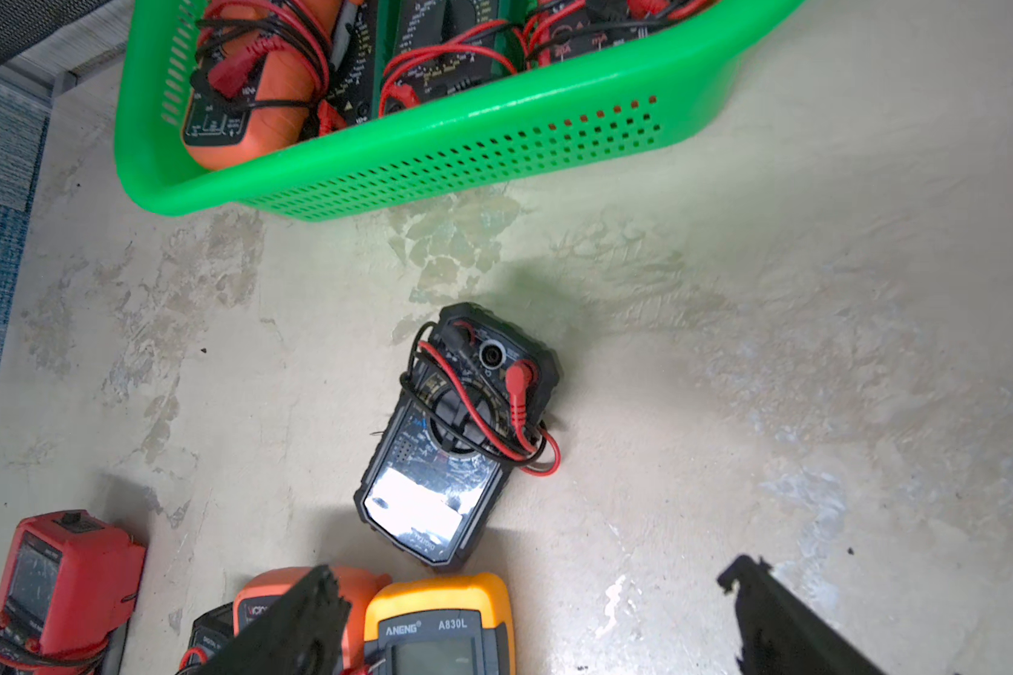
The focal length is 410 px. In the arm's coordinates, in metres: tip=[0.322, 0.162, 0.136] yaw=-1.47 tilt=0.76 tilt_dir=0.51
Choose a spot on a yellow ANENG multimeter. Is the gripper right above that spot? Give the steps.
Yellow ANENG multimeter: pixel (439, 628)
Going straight down, the gripper lands at: (622, 522)
Error right in the image ≈ -0.083 m
Error up in the image ≈ -0.046 m
Image right, in the arm's axes = (cos(yaw), sin(yaw)) = (cos(-1.47), sin(-1.47)) = (0.101, -0.995)
Image up, in the arm's axes = (-sin(yaw), cos(yaw)) = (0.995, 0.101)
Move = error right × image right + error up × image up = -0.083 × (0.101, -0.995) + (-0.046) × (0.995, 0.101) = (-0.054, 0.078) m
New position = tip + move = (0.322, 0.162) + (-0.054, 0.078) = (0.268, 0.240) m
Distance to move = √((-0.054)² + 0.078²) = 0.095 m
Lined up (within 0.02 m)? 0.095 ≥ 0.02, so no
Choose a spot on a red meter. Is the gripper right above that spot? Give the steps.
Red meter: pixel (52, 639)
Going straight down, the gripper lands at: (622, 522)
Error right in the image ≈ -0.381 m
Error up in the image ≈ -0.087 m
Image right, in the arm's axes = (cos(yaw), sin(yaw)) = (cos(-1.47), sin(-1.47)) = (0.101, -0.995)
Image up, in the arm's axes = (-sin(yaw), cos(yaw)) = (0.995, 0.101)
Move = error right × image right + error up × image up = -0.381 × (0.101, -0.995) + (-0.087) × (0.995, 0.101) = (-0.125, 0.370) m
New position = tip + move = (0.322, 0.162) + (-0.125, 0.370) = (0.197, 0.532) m
Distance to move = √((-0.125)² + 0.370²) = 0.391 m
Lined up (within 0.02 m)? 0.391 ≥ 0.02, so no
